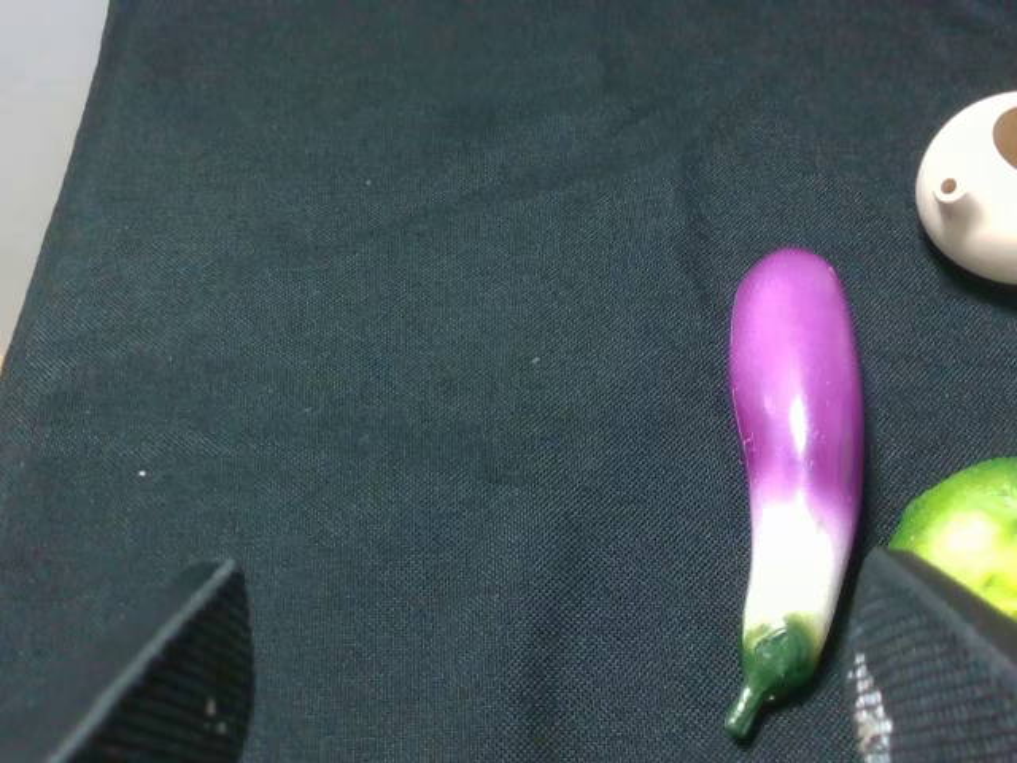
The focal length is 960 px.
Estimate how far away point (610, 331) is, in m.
0.429
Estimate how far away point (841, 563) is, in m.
0.346
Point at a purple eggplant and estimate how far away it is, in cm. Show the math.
Location: (796, 377)
Endpoints: (794, 689), (798, 250)
Size in the image = sqrt((798 - 794)^2 + (689 - 250)^2) = 439 px
True size: about 17.8 cm
Distance = focal length * true size / size in the image = 960 * 17.8 / 439 = 38.9 cm
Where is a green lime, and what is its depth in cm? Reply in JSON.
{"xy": [958, 525], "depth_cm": 32.5}
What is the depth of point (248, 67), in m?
0.525
